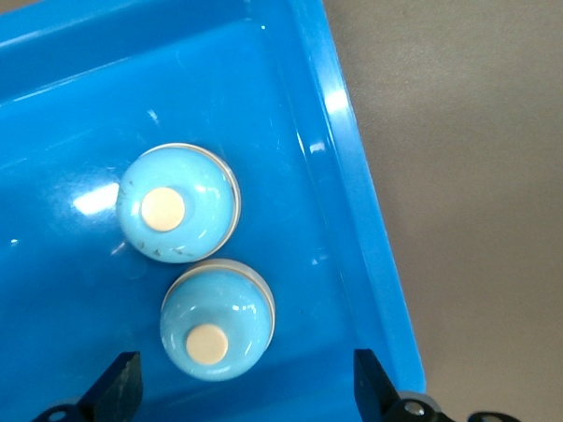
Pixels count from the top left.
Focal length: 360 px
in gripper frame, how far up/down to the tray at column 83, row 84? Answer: Up by 13.2 centimetres.
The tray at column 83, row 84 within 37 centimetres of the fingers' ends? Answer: Yep.
